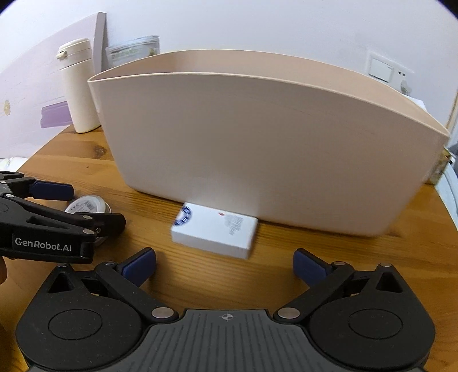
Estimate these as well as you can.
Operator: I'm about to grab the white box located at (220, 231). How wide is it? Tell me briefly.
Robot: It measures about 0.033 m.
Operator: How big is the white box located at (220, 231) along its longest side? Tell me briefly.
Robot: That's around 0.060 m.
